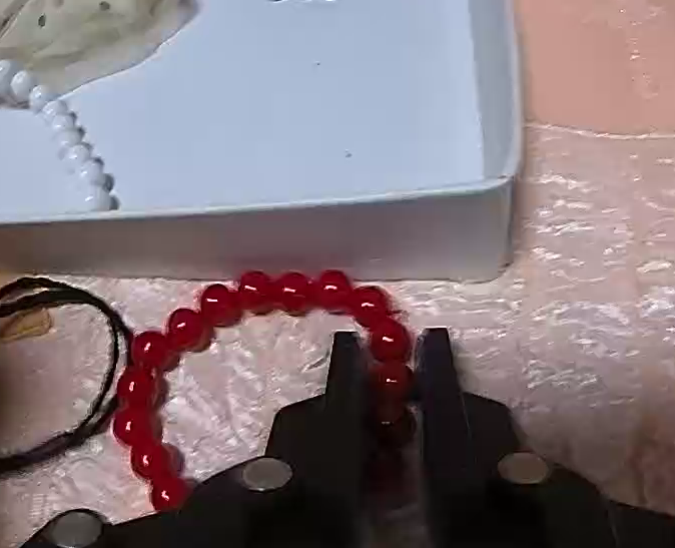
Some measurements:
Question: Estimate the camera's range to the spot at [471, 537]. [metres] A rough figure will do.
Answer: 0.07 m

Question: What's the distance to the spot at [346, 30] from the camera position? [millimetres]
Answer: 190 mm

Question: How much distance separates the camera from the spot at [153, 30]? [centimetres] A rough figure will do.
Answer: 20 cm

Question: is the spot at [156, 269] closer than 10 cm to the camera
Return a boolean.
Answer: false

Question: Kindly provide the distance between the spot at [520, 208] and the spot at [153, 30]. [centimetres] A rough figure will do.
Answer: 14 cm

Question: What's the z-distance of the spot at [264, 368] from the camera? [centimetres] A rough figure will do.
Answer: 13 cm

